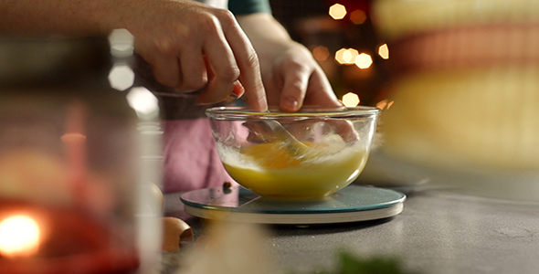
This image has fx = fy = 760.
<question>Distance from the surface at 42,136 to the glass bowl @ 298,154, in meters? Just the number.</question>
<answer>0.291</answer>
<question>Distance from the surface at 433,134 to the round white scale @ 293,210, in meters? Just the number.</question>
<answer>0.415</answer>
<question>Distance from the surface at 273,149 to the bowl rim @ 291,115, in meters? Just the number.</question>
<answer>0.038</answer>
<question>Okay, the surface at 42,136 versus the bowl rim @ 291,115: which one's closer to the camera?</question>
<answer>surface at 42,136</answer>
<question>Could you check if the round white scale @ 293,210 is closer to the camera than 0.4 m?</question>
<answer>Nope.</answer>
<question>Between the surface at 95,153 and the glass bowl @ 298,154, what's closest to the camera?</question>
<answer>surface at 95,153</answer>
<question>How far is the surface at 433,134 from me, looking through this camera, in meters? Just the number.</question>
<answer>1.009</answer>
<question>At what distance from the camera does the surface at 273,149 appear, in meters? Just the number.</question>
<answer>0.698</answer>
